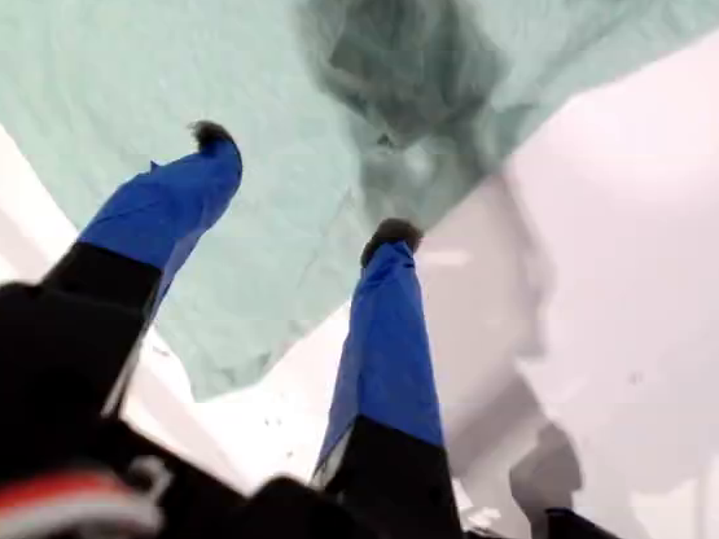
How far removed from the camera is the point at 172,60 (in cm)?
26.1

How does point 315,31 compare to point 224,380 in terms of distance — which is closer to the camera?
point 315,31

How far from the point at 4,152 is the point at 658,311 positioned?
1.012ft

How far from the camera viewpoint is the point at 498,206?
0.244 m

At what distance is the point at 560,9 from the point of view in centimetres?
20.7

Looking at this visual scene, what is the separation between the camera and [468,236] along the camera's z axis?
0.255 metres

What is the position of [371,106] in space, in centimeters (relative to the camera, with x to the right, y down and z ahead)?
(0.4, -6.2, 24.3)

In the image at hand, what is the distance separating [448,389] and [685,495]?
0.376 ft

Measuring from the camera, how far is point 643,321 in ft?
0.821

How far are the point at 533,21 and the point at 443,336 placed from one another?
0.135m

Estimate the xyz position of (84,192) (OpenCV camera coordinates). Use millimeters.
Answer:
(-134, -38, 313)

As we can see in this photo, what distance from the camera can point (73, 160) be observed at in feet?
0.999

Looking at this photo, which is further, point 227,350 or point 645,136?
point 227,350

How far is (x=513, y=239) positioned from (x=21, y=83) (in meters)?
0.228

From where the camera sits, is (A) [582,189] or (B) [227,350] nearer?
(A) [582,189]

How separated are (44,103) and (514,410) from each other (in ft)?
0.839

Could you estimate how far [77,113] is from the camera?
288 mm

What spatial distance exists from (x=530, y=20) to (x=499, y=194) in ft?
0.203

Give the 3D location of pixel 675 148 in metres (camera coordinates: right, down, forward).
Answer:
(0.107, -0.041, 0.216)

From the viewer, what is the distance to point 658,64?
20.5cm

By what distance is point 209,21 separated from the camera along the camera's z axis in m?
0.248
